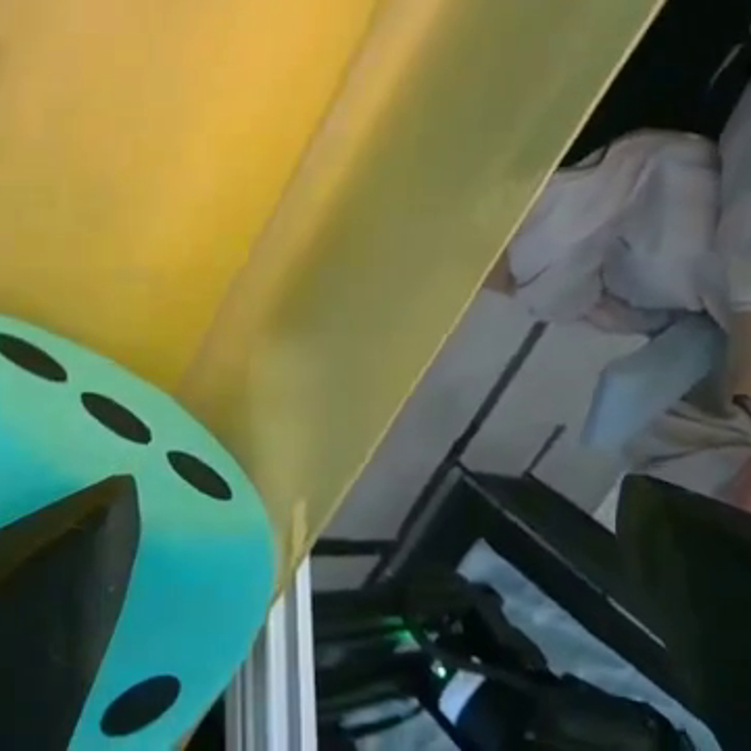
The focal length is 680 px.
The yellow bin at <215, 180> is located 0.105m from the end effector's fingertips.
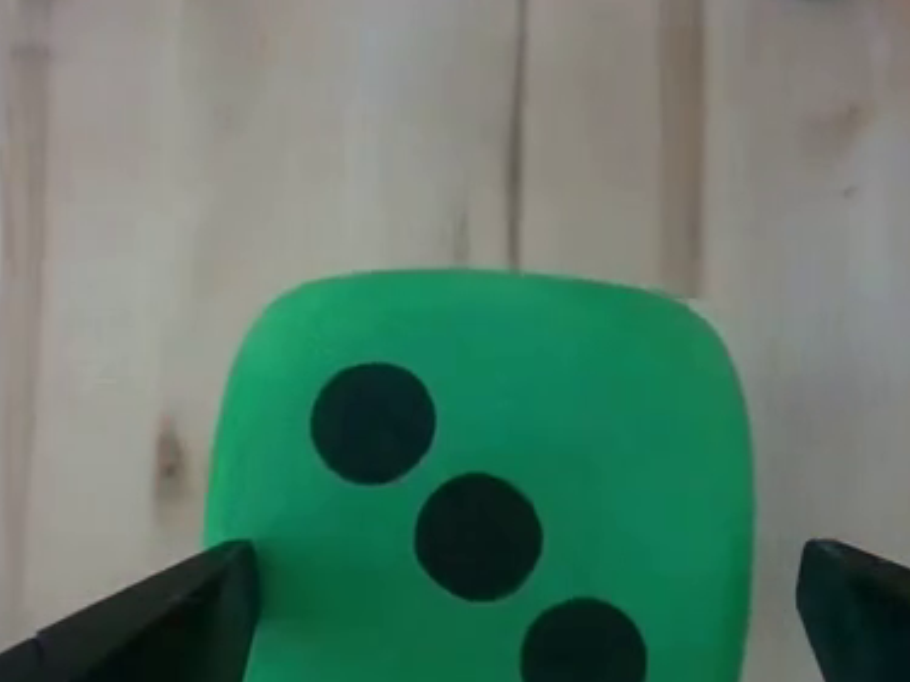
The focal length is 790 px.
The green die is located 0.015m from the end effector's fingertips.
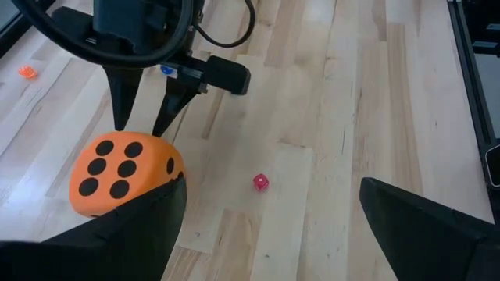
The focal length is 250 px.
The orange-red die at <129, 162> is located 0.161m from the end effector's fingertips.
